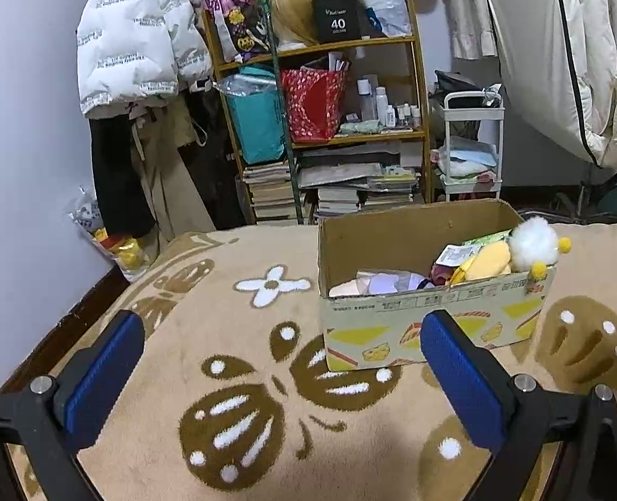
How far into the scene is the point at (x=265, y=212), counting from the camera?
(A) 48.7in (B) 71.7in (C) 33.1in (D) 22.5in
A
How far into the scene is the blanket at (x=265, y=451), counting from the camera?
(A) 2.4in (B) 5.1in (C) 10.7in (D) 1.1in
C
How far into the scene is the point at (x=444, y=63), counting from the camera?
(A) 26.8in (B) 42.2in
B
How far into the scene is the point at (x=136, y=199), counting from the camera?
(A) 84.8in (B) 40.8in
B
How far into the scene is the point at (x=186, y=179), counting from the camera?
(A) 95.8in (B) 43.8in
B
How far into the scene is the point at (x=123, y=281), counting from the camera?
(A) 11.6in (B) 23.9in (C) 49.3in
C
